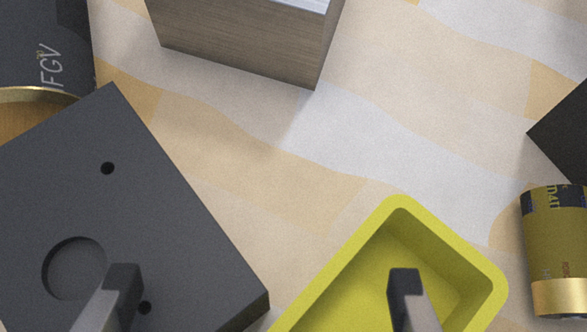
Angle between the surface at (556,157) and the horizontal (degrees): 90
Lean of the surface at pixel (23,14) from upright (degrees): 68
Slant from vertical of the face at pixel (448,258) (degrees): 0
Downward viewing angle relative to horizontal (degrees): 68
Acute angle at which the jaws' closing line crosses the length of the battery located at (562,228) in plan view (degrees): 88
